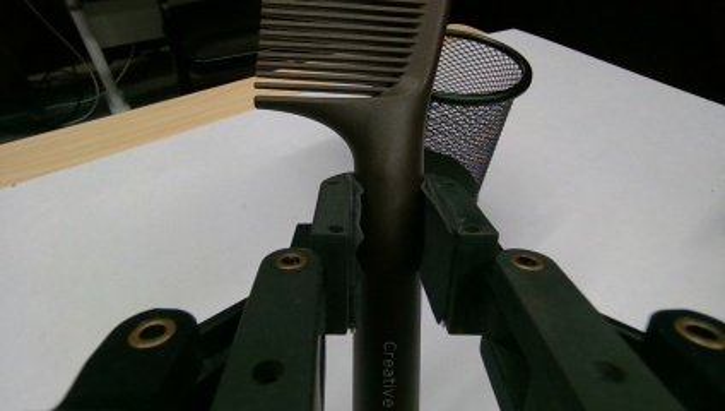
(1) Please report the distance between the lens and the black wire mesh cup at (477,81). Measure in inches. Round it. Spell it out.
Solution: ten inches
